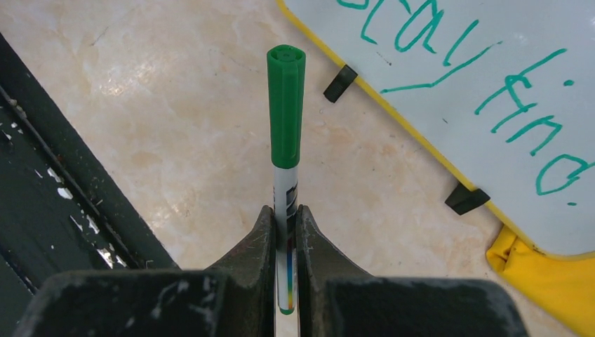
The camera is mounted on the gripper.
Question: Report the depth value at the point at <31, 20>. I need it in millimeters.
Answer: The camera is separated from the point at <31, 20> by 239 millimeters.

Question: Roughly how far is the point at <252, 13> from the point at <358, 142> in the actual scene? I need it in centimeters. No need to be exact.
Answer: The Euclidean distance from the point at <252, 13> to the point at <358, 142> measures 15 centimeters.

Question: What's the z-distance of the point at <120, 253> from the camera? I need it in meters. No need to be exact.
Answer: From where the picture was taken, the point at <120, 253> is about 0.24 meters away.

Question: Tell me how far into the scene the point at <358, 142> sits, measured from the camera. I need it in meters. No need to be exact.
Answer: The point at <358, 142> has a depth from the camera of 0.28 meters.

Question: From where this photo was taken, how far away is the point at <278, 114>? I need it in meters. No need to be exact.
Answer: From the lens, the point at <278, 114> is about 0.10 meters away.

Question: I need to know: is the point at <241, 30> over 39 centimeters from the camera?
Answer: no

